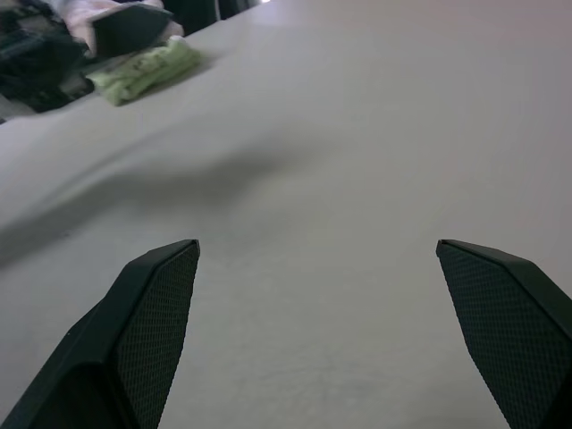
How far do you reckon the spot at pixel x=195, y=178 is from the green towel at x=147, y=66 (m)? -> roughly 0.266 m
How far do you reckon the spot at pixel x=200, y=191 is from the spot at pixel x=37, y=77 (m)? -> roughly 0.132 m
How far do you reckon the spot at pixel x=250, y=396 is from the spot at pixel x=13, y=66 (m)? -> roughly 0.231 m
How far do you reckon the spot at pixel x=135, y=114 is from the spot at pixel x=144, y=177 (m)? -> roughly 0.167 m
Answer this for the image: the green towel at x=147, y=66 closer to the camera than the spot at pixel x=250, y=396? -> no
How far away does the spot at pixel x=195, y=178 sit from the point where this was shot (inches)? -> roughly 12.1 in
